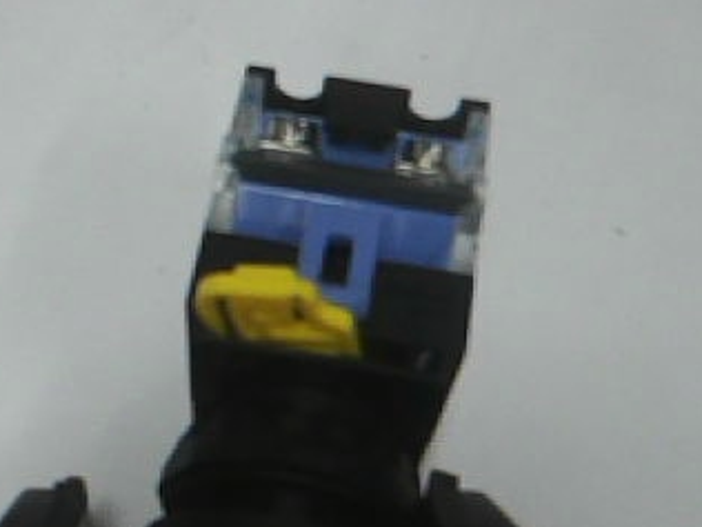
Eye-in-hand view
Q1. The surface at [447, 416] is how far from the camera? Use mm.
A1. 141 millimeters from the camera.

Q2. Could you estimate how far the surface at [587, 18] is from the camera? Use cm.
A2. I'd estimate 18 centimeters.

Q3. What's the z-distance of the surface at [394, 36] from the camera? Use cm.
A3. Looks like 18 centimeters.

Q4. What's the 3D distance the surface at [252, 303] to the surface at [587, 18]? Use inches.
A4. The distance is about 4 inches.

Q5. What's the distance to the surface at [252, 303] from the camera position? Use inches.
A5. Approximately 4 inches.

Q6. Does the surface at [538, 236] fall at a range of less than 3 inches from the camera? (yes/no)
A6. no

